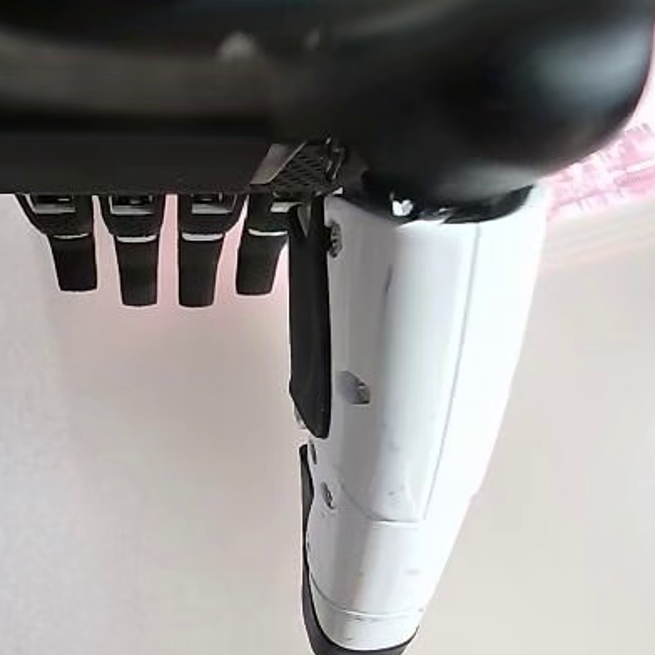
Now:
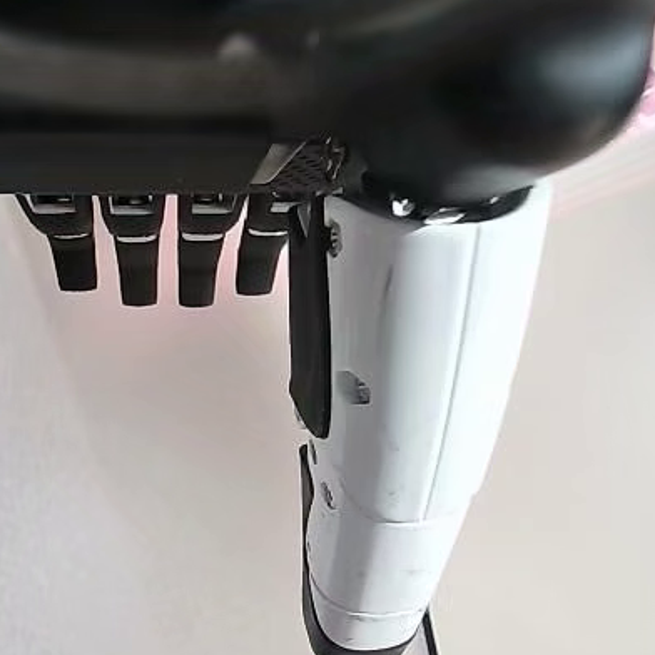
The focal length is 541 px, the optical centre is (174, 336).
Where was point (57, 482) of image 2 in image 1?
[36, 457]
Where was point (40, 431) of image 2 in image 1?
[24, 407]
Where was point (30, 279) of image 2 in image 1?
[29, 256]
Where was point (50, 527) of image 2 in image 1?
[26, 500]
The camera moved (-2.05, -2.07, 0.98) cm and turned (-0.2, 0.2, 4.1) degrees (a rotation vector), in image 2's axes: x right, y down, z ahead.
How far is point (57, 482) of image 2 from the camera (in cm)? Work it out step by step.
In image 1: (36, 457)
Lens distortion: small
Without the rotation = (36, 457) rotated by (0.2, -0.2, -4.1) degrees = (43, 465)
Parallax in y = 465 - 482 = -17 px
Pixels from centre = 465 - 336 = 129 px
Depth = (focal length * move down - pixels from centre * move ahead) / parallax = (541 * (-2.07) - 129 * 0.98) / (-17) = (-1119.87 - 126.42) / (-17) = -1246.29 / (-17) = 73.3 cm
